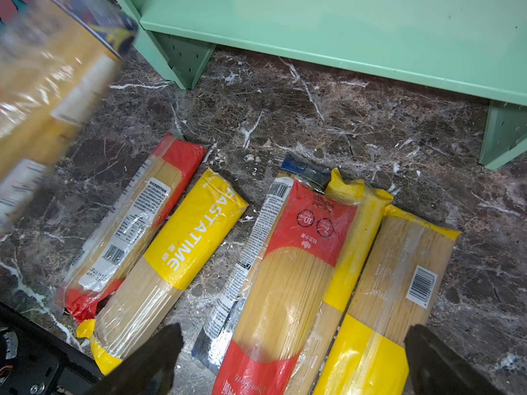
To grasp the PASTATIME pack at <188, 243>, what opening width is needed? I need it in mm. 75 mm
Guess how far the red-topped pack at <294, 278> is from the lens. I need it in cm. 24.5 cm
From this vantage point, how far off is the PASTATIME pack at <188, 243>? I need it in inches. 12.0 in
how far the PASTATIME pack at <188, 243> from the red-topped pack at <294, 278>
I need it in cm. 15.7 cm
